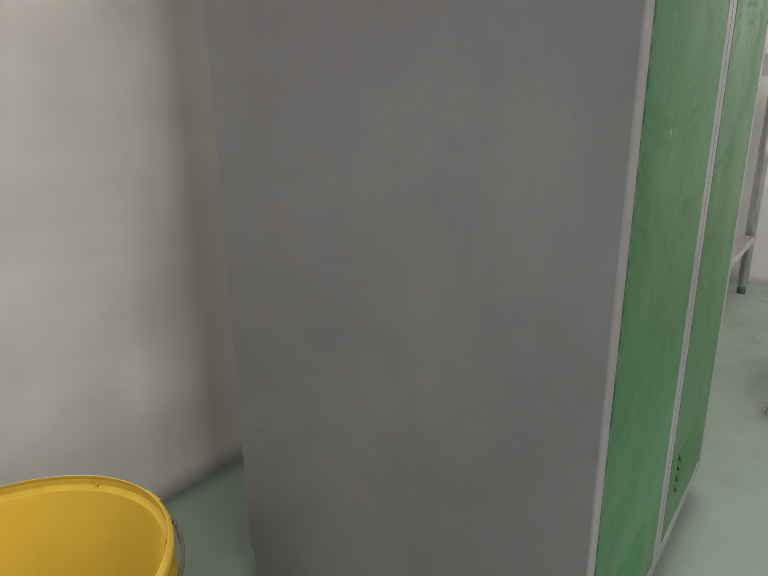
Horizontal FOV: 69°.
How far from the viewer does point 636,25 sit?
349 mm

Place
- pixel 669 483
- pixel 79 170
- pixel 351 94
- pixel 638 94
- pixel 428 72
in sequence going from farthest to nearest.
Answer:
pixel 79 170
pixel 669 483
pixel 351 94
pixel 428 72
pixel 638 94

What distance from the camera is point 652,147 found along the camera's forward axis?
0.405 meters

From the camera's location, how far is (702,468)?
1.040 m

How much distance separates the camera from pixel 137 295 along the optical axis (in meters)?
0.872

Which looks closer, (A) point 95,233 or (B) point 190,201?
(A) point 95,233

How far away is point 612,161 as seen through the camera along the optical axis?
1.231 feet

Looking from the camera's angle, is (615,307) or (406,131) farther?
(406,131)

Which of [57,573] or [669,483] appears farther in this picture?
[669,483]

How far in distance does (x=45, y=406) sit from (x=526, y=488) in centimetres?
67.5

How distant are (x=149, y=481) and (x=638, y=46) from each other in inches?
36.85

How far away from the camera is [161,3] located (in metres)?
0.830

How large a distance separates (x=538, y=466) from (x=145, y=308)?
0.667 metres

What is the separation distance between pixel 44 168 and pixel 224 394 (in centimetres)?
48.5

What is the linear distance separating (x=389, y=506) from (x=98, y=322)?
52.4 centimetres

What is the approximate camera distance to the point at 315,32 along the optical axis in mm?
510

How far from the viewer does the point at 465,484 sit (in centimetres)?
51.5

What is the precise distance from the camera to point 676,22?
40.3cm

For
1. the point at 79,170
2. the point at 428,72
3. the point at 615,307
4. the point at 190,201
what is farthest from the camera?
the point at 190,201

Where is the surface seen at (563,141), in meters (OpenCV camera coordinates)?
(0.125, -0.102, 0.392)

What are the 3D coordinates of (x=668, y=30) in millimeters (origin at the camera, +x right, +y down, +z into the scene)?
(197, -178, 390)

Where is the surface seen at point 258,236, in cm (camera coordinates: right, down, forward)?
(-13.9, -5.7, 62.4)

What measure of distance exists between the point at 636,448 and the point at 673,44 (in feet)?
1.144
